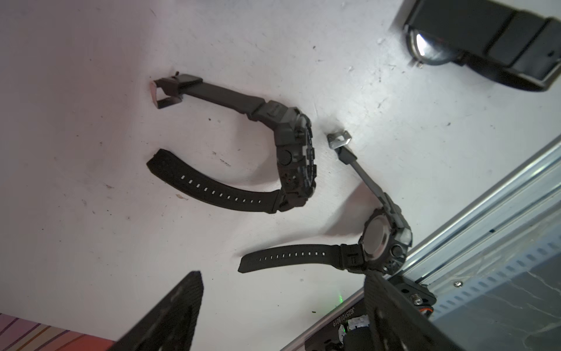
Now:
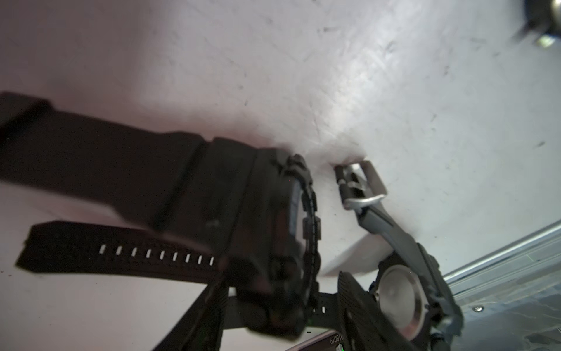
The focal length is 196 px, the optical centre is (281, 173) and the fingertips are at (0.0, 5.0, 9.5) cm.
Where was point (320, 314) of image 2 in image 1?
[322, 255]
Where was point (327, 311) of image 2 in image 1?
[326, 254]
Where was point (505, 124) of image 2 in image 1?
[421, 110]
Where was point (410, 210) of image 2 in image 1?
[379, 172]
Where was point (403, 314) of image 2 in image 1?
[375, 247]
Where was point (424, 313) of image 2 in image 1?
[388, 237]
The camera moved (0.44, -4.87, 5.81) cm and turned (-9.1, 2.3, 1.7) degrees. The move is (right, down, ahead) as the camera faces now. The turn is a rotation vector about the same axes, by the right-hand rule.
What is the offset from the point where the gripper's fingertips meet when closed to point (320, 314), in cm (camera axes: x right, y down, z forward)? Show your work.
Same point in image 1: (322, 255)
Lens distortion: small
Corrected for the turn = (322, 255) rotated by (9.1, -2.3, -1.7) degrees = (314, 219)
Parallax in y = 219 - 314 = -95 px
Pixels from centre = 219 - 173 = 46 px
Depth = (focal length × move down - pixels from centre × move ahead) / parallax = (196 × (-4.87) - 46 × 5.81) / (-95) = (-954.52 - 267.26) / (-95) = -1221.78 / (-95) = 12.9 cm
Right of the camera ≈ 2.6 cm
Down from the camera ≈ 8.7 cm
Offset = (right, down, depth) - fingertips = (2.6, 8.7, 12.9) - (0.0, 5.0, 9.5) = (2.6, 3.7, 3.4) cm
Would closing now pinch that exact spot? no
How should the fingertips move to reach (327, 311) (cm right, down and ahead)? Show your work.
Same point in image 1: (326, 254)
Lens distortion: small
Corrected for the turn = (326, 254) rotated by (9.1, -2.3, -1.7) degrees = (318, 218)
Parallax in y = 218 - 311 = -93 px
Pixels from centre = 218 - 173 = 45 px
Depth = (focal length × move down - pixels from centre × move ahead) / parallax = (196 × (-4.87) - 45 × 5.81) / (-93) = (-954.52 - 261.45) / (-93) = -1215.97 / (-93) = 13.1 cm
Right of the camera ≈ 3.1 cm
Down from the camera ≈ 8.6 cm
Offset = (right, down, depth) - fingertips = (3.1, 8.6, 13.1) - (0.0, 5.0, 9.5) = (3.1, 3.6, 3.6) cm
Would closing now pinch that exact spot? no
